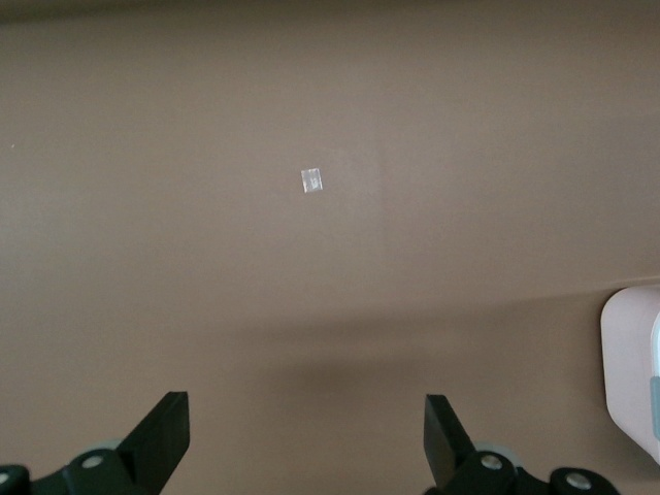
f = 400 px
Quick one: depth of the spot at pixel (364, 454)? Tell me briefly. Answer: 21.4 inches from the camera.
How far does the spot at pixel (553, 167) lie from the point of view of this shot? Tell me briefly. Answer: Close to 19.7 inches.
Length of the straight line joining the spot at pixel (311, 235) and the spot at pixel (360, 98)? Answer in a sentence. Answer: My estimate is 7.2 inches.
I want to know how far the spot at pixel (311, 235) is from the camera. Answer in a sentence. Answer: The camera is 20.4 inches from the spot at pixel (311, 235).
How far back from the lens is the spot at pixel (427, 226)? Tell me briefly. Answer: 20.1 inches.
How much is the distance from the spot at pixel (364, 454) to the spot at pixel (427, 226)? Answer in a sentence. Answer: It comes to 12.6 inches.
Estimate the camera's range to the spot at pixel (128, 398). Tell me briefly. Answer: Somewhere near 21.3 inches.
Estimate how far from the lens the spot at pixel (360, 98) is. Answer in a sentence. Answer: It's 19.8 inches away.
